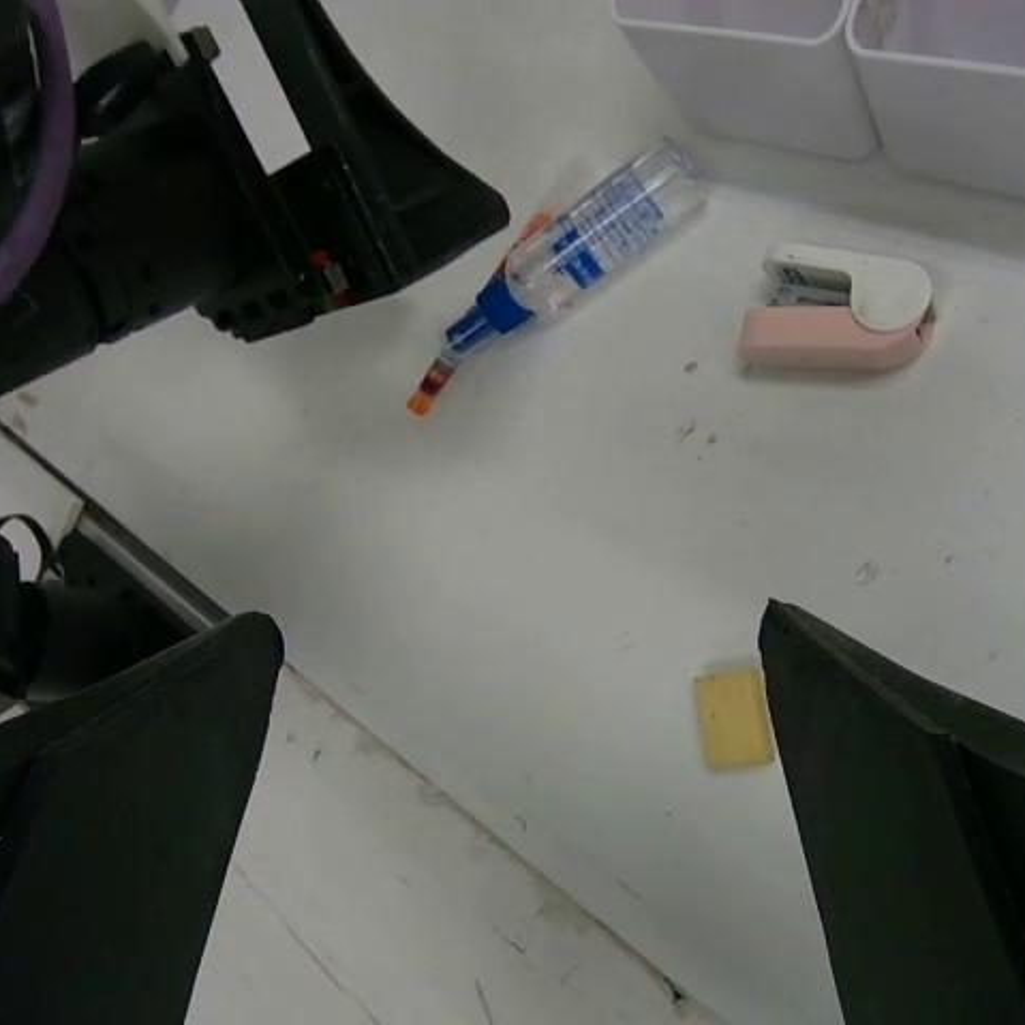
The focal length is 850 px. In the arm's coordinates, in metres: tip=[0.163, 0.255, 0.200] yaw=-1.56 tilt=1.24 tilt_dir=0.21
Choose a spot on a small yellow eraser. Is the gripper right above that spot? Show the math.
Small yellow eraser: at (730, 698)
Where the gripper would land: (797, 705)
Offset right in the image ~ -0.021 m
Offset up in the image ~ 0.002 m
Image right, in the arm's axes = (cos(yaw), sin(yaw)) = (cos(-1.56), sin(-1.56)) = (0.011, -1.000)
Image up, in the arm's axes = (-sin(yaw), cos(yaw)) = (1.000, 0.011)
Move = offset right * image right + offset up * image up = -0.021 * (0.011, -1.000) + 0.002 * (1.000, 0.011) = (0.002, 0.021) m
Target = tip + move = (0.163, 0.255) + (0.002, 0.021) = (0.165, 0.276) m
Distance to move = sqrt(0.002**2 + 0.021**2) = 0.021 m
Lined up (within 0.02 m)? 0.021 >= 0.02, so no
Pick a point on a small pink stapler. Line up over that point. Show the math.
Small pink stapler: at (850, 313)
Where the gripper would land: (797, 705)
Offset right in the image ~ 0.040 m
Offset up in the image ~ 0.127 m
Image right, in the arm's axes = (cos(yaw), sin(yaw)) = (cos(-1.56), sin(-1.56)) = (0.011, -1.000)
Image up, in the arm's axes = (-sin(yaw), cos(yaw)) = (1.000, 0.011)
Move = offset right * image right + offset up * image up = 0.040 * (0.011, -1.000) + 0.127 * (1.000, 0.011) = (0.127, -0.039) m
Target = tip + move = (0.163, 0.255) + (0.127, -0.039) = (0.290, 0.216) m
Distance to move = sqrt(0.127**2 + (-0.039)**2) = 0.133 m
Lined up before moving (within 0.02 m)? 0.133 >= 0.02, so no
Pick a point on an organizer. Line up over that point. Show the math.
Organizer: at (750, 67)
Where the gripper would land: (797, 705)
Offset right in the image ~ 0.024 m (measured parallel to the ground, though from here the point appears left of the landing spot)
Offset up in the image ~ 0.213 m
Image right, in the arm's axes = (cos(yaw), sin(yaw)) = (cos(-1.56), sin(-1.56)) = (0.011, -1.000)
Image up, in the arm's axes = (-sin(yaw), cos(yaw)) = (1.000, 0.011)
Move = offset right * image right + offset up * image up = 0.024 * (0.011, -1.000) + 0.213 * (1.000, 0.011) = (0.213, -0.022) m
Target = tip + move = (0.163, 0.255) + (0.213, -0.022) = (0.376, 0.233) m
Distance to move = sqrt(0.213**2 + (-0.022)**2) = 0.214 m
Lined up before moving (within 0.02 m)? 0.214 >= 0.02, so no
